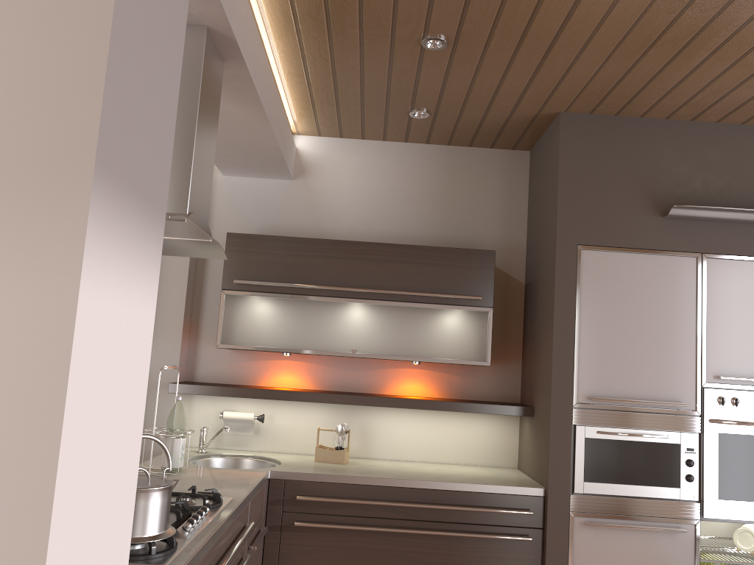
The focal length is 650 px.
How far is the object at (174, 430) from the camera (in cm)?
280.8
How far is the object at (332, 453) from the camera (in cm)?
338.8
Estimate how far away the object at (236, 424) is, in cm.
349.7
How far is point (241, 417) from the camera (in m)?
3.502
